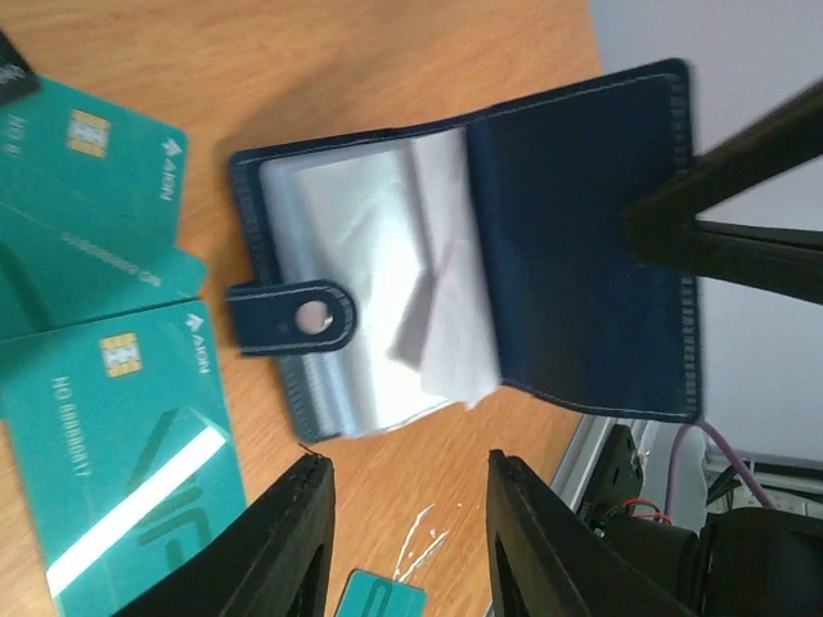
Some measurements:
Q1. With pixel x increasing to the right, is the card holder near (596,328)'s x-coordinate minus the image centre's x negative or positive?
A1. positive

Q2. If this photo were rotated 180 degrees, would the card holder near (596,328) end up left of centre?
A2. yes

